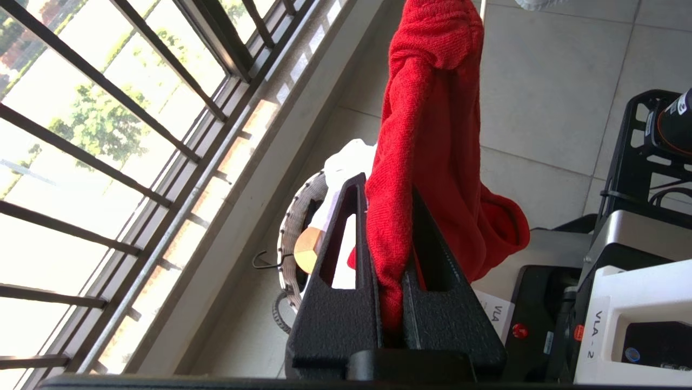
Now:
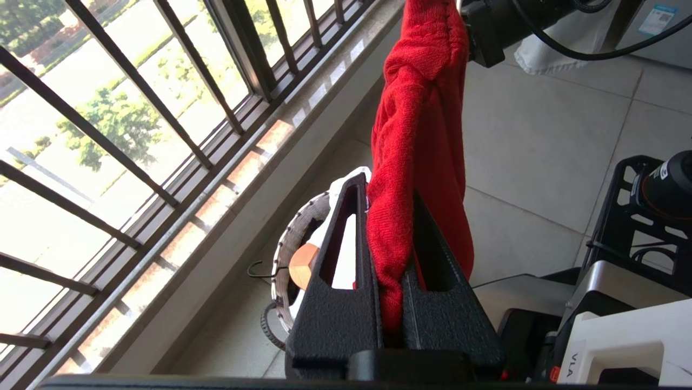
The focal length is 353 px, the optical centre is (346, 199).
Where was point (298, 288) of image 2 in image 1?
[306, 274]
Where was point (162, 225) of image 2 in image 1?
[159, 227]
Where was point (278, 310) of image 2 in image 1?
[289, 299]
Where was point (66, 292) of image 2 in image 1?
[74, 309]
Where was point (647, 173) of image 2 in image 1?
[662, 109]
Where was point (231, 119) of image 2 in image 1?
[210, 107]
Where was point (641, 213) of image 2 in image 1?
[657, 154]
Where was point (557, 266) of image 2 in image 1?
[567, 213]
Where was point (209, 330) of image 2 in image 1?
[226, 321]
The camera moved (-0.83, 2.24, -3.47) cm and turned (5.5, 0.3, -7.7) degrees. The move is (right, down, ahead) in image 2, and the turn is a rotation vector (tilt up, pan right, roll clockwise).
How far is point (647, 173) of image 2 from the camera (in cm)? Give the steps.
Match in image 1: (662, 109)
Lens distortion: small
With the camera's turn undone = (662, 109) rotated by (-5.5, -0.3, 7.7) degrees = (661, 186)
Shift in x = 661 - 647 = 14 px
Pixels from centre = 661 - 346 = 315 px
Depth = (focal length × move right - pixels from centre × move ahead) / shift = (353 × (-0.83) - 315 × (-3.47)) / 14 = (-292.99 - (-1093.05)) / 14 = 800.06 / 14 = 57.1 cm
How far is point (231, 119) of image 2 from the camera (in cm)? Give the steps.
Match in image 1: (210, 107)
Lens distortion: small
With the camera's turn undone = (210, 107) rotated by (-5.5, -0.3, 7.7) degrees = (222, 125)
Shift in x = 222 - 231 = -9 px, too small to triangulate
Estimated depth ≈ 91.0 cm
